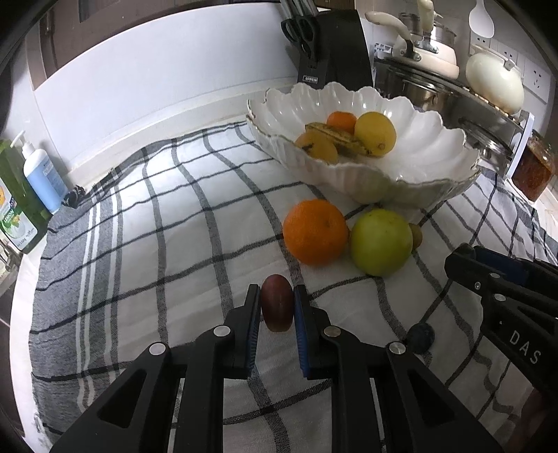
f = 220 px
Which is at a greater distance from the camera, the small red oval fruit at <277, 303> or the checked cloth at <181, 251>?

The checked cloth.

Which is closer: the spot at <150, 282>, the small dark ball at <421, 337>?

The small dark ball at <421, 337>.

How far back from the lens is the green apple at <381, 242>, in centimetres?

12.8 cm.

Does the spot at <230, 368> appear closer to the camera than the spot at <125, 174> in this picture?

Yes.

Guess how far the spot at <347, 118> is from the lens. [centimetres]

24.5 cm.

